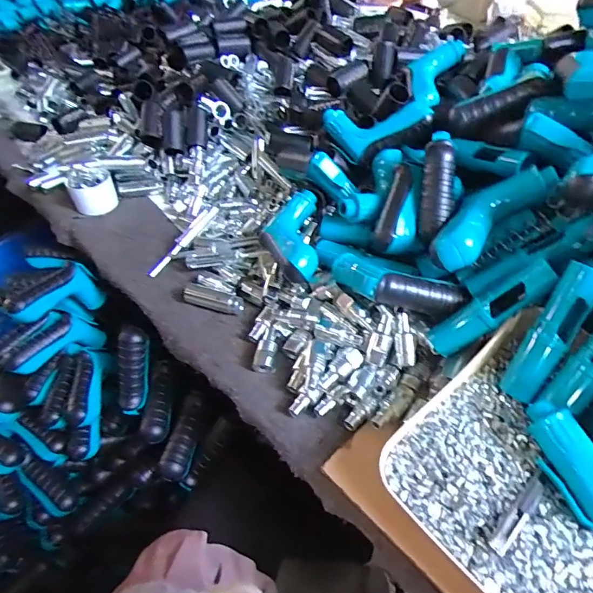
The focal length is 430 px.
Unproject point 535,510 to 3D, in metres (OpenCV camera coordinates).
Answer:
(0.167, 0.150, 0.303)

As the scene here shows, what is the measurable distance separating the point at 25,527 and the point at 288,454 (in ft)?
1.41

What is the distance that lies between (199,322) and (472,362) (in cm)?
31.2

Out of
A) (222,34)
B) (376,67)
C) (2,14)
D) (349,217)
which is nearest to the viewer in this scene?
(349,217)

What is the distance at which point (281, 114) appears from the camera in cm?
71.5

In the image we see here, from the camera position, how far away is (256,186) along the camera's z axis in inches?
25.83

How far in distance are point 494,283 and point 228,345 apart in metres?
0.28

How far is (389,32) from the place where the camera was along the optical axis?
74.2 centimetres

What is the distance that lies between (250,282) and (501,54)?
0.44 meters

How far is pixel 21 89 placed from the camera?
1007 mm

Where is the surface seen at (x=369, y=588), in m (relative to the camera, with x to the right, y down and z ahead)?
(0.132, 0.532, 0.788)

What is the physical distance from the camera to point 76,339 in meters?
0.67

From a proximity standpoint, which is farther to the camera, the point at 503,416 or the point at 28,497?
the point at 28,497

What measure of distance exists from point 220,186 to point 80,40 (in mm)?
777

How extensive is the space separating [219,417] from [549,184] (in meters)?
0.47

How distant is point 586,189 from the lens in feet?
1.13

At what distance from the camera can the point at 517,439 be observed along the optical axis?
0.34 metres

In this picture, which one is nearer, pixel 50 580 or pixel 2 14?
pixel 50 580

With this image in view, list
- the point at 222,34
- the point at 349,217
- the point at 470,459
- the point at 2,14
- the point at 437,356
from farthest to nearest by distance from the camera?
the point at 2,14, the point at 222,34, the point at 349,217, the point at 437,356, the point at 470,459

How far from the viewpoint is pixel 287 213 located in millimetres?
529

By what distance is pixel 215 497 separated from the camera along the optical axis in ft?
1.81

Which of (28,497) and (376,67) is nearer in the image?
(28,497)

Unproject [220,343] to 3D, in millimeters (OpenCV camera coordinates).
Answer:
(-87, 54, 499)
